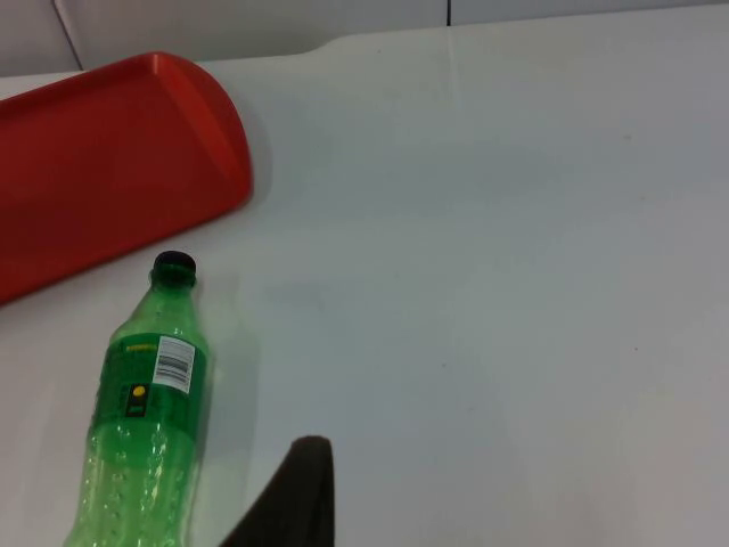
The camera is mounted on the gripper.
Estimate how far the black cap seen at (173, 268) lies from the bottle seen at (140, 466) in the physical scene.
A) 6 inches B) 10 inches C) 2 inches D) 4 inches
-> A
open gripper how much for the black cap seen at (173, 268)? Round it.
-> 1 inch.
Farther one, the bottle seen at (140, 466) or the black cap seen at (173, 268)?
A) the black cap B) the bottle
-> A
